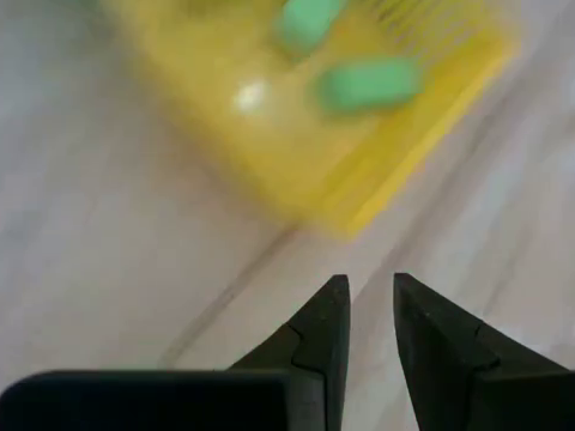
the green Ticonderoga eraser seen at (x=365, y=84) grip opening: 0.02 metres
